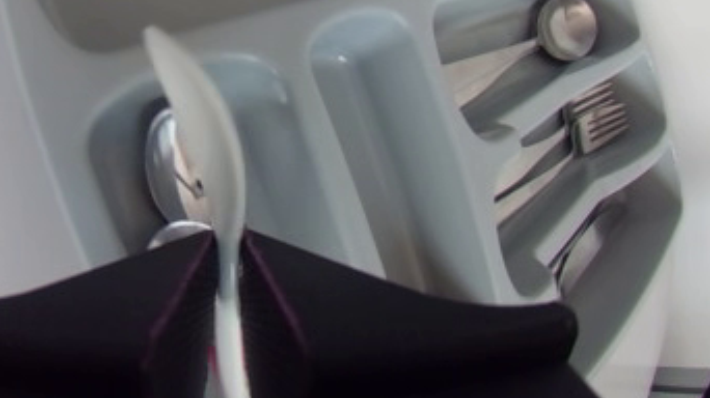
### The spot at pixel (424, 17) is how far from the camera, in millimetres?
The depth is 152 mm.

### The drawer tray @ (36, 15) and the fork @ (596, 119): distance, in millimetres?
Around 320 mm.

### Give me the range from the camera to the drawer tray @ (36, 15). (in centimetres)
9.2 cm or so.

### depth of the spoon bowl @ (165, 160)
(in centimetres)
About 12.7 cm.

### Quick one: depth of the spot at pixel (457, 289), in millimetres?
That's 178 mm.

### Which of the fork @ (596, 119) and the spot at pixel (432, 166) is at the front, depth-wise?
The spot at pixel (432, 166) is nearer.

